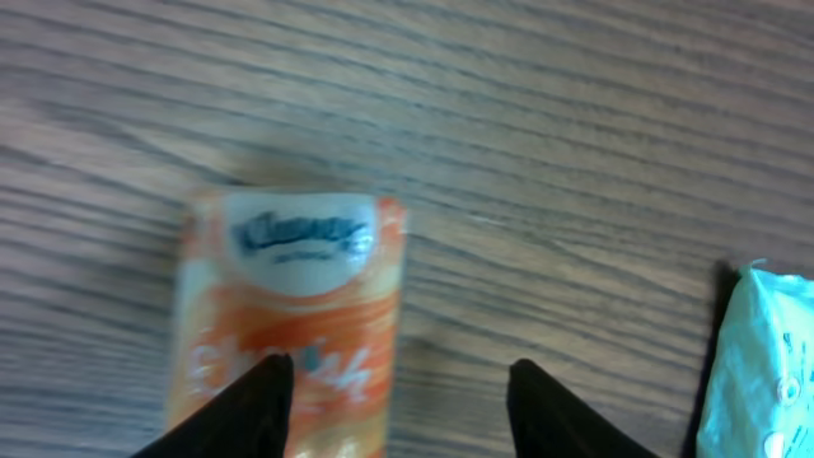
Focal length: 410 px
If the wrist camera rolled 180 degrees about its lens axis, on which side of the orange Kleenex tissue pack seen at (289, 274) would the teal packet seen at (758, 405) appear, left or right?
left

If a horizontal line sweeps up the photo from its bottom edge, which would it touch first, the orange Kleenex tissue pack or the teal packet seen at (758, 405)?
the teal packet

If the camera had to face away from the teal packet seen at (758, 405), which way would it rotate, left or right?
left

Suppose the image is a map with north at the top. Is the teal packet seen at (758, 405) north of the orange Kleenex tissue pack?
no

